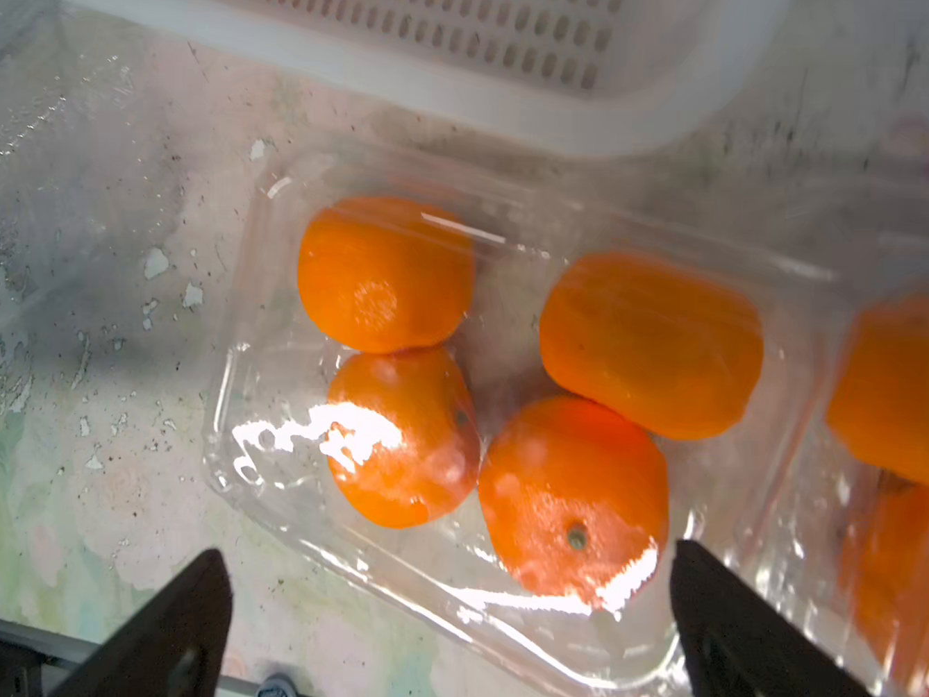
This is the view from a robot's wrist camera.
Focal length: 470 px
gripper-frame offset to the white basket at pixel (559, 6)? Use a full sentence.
Your fingertips get to the white basket at pixel (559, 6) if you move the hand 5.6 cm to the right, 10.3 cm up and 19.5 cm forward.
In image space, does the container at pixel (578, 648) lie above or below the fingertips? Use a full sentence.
The container at pixel (578, 648) appears below the fingertips in the 2D image.
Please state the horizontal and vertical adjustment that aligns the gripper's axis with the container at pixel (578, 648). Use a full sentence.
To center the container at pixel (578, 648) on the tool axis, the gripper moves 6.8 cm to the right and 15.8 cm down.
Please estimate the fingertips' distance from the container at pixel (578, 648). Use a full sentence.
The separation between the fingertips and the container at pixel (578, 648) measures 18.6 cm.
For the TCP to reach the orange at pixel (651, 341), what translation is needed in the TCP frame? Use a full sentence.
To bring the fingertips to the orange at pixel (651, 341), the gripper must move 7.3 cm to the right, 0.2 cm up and 7.6 cm forward.
